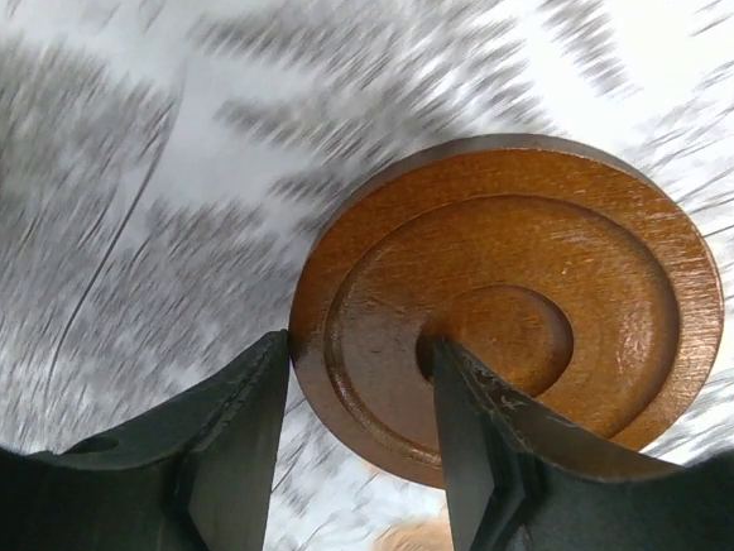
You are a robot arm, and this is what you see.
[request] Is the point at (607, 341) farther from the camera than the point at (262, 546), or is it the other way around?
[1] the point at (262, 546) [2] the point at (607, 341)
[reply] [2] the point at (607, 341)
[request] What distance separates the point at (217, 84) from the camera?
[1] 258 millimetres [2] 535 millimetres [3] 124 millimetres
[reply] [3] 124 millimetres
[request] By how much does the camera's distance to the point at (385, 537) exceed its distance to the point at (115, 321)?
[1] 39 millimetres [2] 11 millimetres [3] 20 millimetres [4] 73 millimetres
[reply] [1] 39 millimetres
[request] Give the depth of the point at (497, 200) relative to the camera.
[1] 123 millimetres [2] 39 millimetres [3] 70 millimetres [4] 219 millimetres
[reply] [1] 123 millimetres
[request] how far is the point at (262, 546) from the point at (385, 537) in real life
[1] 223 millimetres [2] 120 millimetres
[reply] [2] 120 millimetres
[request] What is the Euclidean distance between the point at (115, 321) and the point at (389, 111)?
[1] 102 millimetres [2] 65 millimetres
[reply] [1] 102 millimetres
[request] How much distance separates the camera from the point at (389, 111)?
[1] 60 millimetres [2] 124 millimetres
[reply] [2] 124 millimetres
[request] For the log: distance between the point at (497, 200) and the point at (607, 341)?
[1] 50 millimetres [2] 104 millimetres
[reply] [1] 50 millimetres
